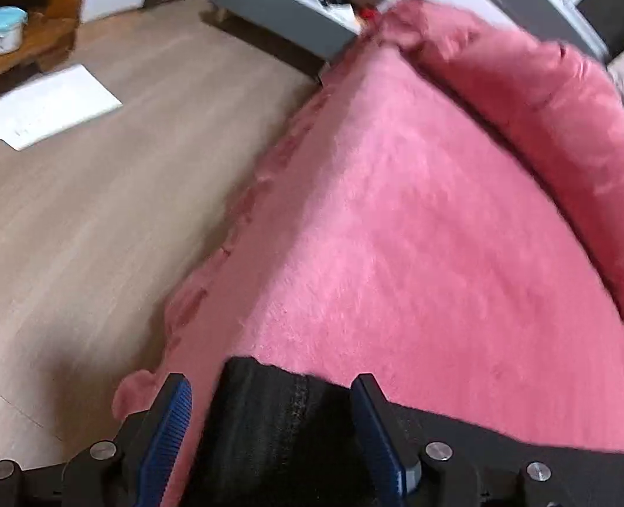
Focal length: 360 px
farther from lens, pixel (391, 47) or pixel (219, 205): pixel (219, 205)
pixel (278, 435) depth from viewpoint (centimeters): 10.7
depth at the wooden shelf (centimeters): 53.9
